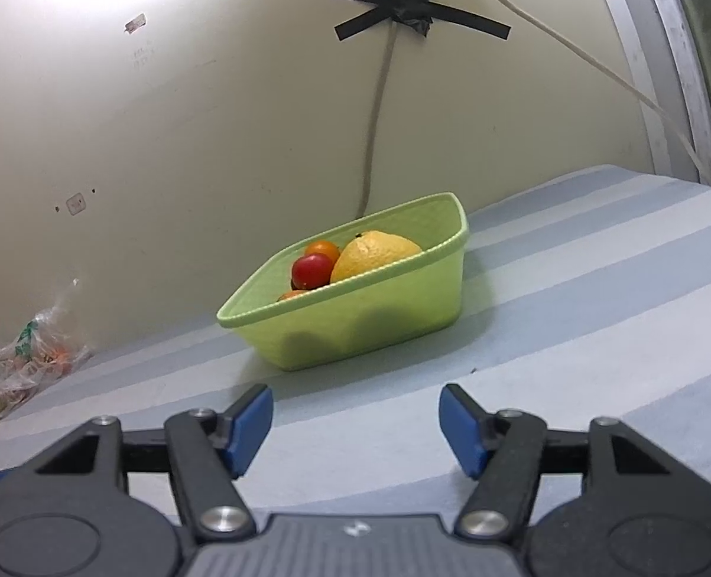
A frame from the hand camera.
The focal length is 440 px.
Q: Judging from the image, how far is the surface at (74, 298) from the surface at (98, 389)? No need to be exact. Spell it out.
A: Two hundred twenty-seven millimetres.
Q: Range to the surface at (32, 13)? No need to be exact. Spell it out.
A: Four hundred fourteen millimetres.
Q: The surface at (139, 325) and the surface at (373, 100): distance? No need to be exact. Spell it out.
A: Four hundred forty-four millimetres.
